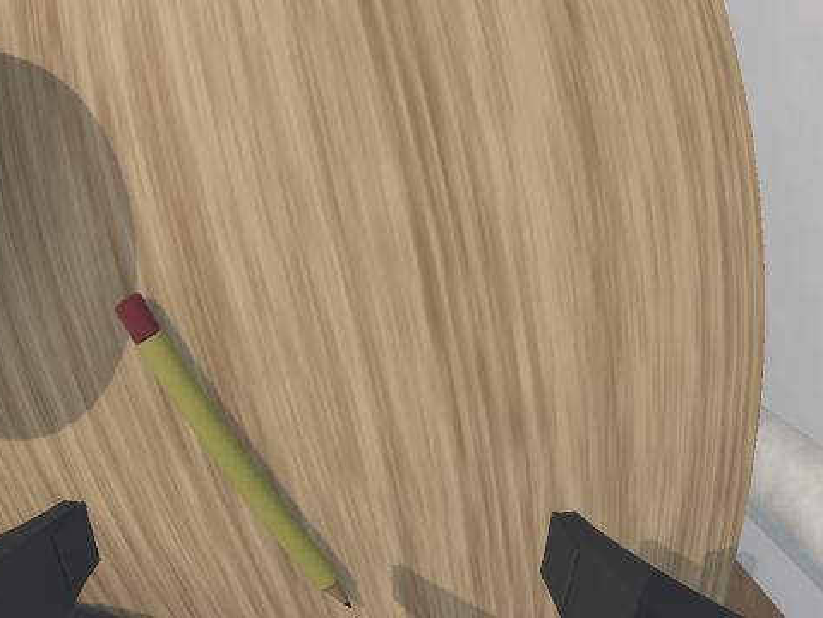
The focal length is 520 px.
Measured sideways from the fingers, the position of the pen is 3.5 centimetres left.
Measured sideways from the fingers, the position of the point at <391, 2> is 2.0 centimetres right.
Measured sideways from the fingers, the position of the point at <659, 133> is 11.0 centimetres right.
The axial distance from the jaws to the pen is 6.6 centimetres.
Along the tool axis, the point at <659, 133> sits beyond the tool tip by 7.1 centimetres.
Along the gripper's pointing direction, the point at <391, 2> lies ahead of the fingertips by 6.9 centimetres.
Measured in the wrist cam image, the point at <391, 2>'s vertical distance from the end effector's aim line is 13.2 centimetres up.
